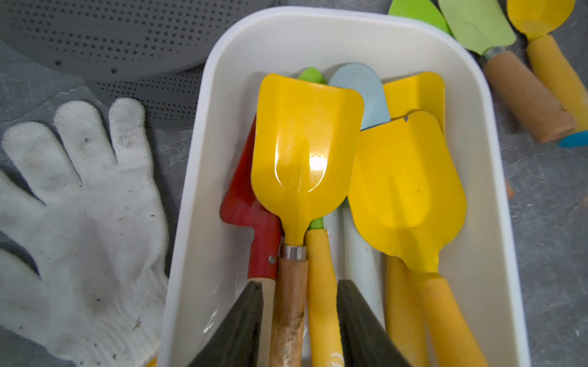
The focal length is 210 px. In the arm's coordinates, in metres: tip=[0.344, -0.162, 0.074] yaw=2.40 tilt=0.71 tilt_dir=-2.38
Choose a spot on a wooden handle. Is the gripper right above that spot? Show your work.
Wooden handle: at (290, 300)
Going straight down, the gripper lands at: (294, 277)
Offset right in the image ≈ -0.003 m
Offset up in the image ≈ -0.012 m
Image right, in the arm's axes = (cos(yaw), sin(yaw)) = (cos(2.40), sin(2.40)) = (-0.737, 0.675)
Image up, in the arm's axes = (-sin(yaw), cos(yaw)) = (-0.675, -0.737)
Move = offset right × image right + offset up × image up = -0.003 × (-0.737, 0.675) + (-0.012) × (-0.675, -0.737) = (0.010, 0.007) m
Goal = tip + move = (0.344, -0.162) + (0.010, 0.007) = (0.354, -0.155) m
Distance to move = √(0.010² + 0.007²) = 0.012 m
Lined up (within 0.02 m)? 0.012 < 0.02, so yes
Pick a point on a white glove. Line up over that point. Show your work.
White glove: at (79, 206)
Going straight down, the gripper lands at: (294, 277)
Offset right in the image ≈ -0.157 m
Offset up in the image ≈ 0.042 m
Image right, in the arm's axes = (cos(yaw), sin(yaw)) = (cos(2.40), sin(2.40)) = (-0.737, 0.675)
Image up, in the arm's axes = (-sin(yaw), cos(yaw)) = (-0.675, -0.737)
Move = offset right × image right + offset up × image up = -0.157 × (-0.737, 0.675) + 0.042 × (-0.675, -0.737) = (0.087, -0.137) m
Goal = tip + move = (0.344, -0.162) + (0.087, -0.137) = (0.431, -0.299) m
Distance to move = √(0.087² + (-0.137)²) = 0.162 m
Lined up to begin with (within 0.02 m)? 0.162 ≥ 0.02, so no
